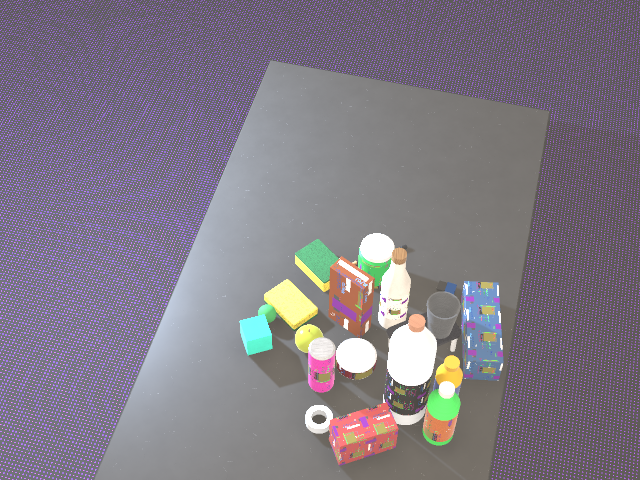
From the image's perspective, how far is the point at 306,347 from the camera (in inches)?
84.33

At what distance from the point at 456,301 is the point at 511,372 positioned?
0.86 meters

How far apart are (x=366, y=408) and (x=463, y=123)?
2.960 feet

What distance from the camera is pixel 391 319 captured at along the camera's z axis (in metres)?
2.18

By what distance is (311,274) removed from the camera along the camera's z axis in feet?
7.47

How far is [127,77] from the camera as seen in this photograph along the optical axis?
11.798 feet

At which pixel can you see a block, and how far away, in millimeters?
(256, 334), 2141 millimeters

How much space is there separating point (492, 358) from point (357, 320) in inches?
11.34

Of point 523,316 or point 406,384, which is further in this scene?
point 523,316

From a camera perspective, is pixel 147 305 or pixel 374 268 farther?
pixel 147 305

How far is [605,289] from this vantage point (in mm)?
3056

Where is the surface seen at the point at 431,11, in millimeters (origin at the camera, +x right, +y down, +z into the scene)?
(414, -848, 3832)

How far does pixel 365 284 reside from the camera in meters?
2.07

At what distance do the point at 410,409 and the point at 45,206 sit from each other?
1649 mm

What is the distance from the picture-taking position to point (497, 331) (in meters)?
2.13

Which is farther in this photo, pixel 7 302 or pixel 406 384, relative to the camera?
pixel 7 302

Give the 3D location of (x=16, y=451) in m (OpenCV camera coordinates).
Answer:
(-0.797, 0.556, 2.712)

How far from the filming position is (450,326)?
6.861ft
